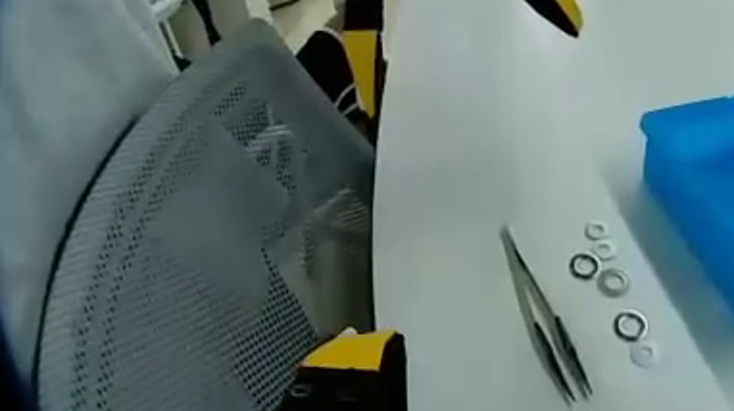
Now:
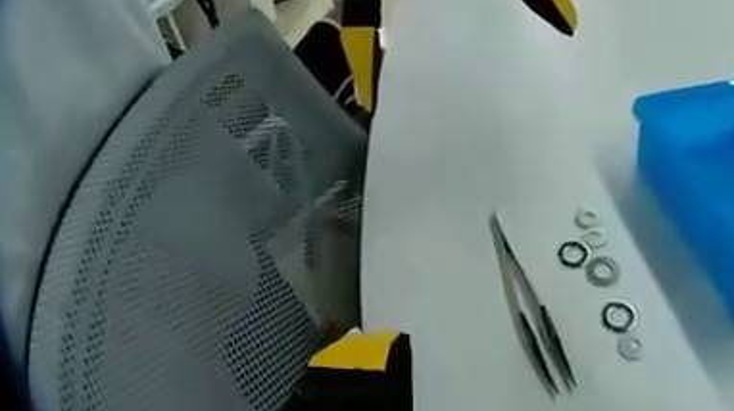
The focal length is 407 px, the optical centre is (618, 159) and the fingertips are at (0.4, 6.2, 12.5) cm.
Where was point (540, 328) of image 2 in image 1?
[555, 338]
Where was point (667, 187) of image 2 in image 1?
[674, 200]
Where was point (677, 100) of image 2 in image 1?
[682, 115]
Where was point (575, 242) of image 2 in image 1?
[586, 255]
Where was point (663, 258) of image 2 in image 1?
[672, 269]
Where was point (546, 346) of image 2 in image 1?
[562, 355]
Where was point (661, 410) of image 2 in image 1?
out of view
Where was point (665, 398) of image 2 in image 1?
[676, 403]
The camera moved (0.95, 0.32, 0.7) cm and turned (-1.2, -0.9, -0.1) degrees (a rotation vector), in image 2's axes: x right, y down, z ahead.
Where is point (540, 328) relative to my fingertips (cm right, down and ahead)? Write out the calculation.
Match in image 1: (555, 338)
Lens distortion: significant, but it mostly cancels in the depth
Corrected for the turn = (555, 338) rotated by (1.2, 0.9, 0.1) degrees = (562, 327)
Parallax in x = 562 - 540 = 22 px
Pixels from centre = 562 - 618 = -56 px
Depth = (focal length * move right - pixels from centre * move ahead) / parallax = (407 * 0.95 - (-56) * 0.7) / 22 = (386.65 - (-39.2)) / 22 = 425.85 / 22 = 19.4 cm
Right of the camera ~ -4.0 cm
Down from the camera ~ 8.7 cm
From the fingertips = (right, down, depth) - fingertips = (-4.0, 8.7, 19.4) - (0.4, 6.2, 12.5) = (-4.4, 2.5, 6.9) cm
If I closed now, would that point be between the fingertips? no
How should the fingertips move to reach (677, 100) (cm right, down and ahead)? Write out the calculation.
Match in image 1: (682, 115)
Lens distortion: small
Corrected for the turn = (682, 115) rotated by (1.2, 0.9, 0.1) degrees = (689, 106)
Parallax in x = 689 - 677 = 12 px
Pixels from centre = 689 - 618 = 71 px
Depth = (focal length * move right - pixels from centre * move ahead) / parallax = (407 * 0.95 - 71 * 0.7) / 12 = (386.65 - 49.7) / 12 = 336.95 / 12 = 28.1 cm
Right of the camera = (x - centre x) * depth / focal length = (677 - 618) * 28.1 / 407 = 4.1 cm
Down from the camera = (y - centre y) * depth / focal length = (100 - 159) * 28.1 / 407 = -4.1 cm
From the fingertips = (right, down, depth) - fingertips = (4.1, -4.1, 28.1) - (0.4, 6.2, 12.5) = (3.7, -10.3, 15.6) cm
If I closed now, would that point be between the fingertips? no
